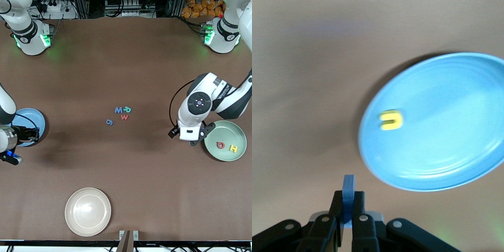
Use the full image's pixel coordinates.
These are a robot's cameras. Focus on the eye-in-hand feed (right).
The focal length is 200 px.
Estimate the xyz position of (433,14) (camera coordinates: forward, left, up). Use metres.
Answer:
(0.192, -0.051, 0.104)

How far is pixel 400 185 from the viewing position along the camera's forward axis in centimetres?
29.2

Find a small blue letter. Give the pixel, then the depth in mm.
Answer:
(348,197), 144 mm

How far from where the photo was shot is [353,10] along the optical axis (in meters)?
0.18

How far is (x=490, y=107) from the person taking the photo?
0.25 m

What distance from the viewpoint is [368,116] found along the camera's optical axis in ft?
0.73

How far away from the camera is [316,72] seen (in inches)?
8.39

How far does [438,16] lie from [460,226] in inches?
15.58

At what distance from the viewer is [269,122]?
24.2cm

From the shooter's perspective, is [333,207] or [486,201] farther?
[486,201]

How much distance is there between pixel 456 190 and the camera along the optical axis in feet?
1.14

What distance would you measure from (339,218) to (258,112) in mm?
176

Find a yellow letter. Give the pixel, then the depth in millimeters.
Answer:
(391, 120), 248 millimeters

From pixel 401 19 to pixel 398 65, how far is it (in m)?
0.04

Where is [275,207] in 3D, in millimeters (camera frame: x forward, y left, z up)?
(340, 178, -142)

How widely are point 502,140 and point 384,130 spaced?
152 millimetres

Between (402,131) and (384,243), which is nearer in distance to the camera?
(384,243)

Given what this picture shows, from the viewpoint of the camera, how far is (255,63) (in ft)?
0.66

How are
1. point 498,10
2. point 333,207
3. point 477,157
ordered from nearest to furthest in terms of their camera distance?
point 333,207 → point 498,10 → point 477,157
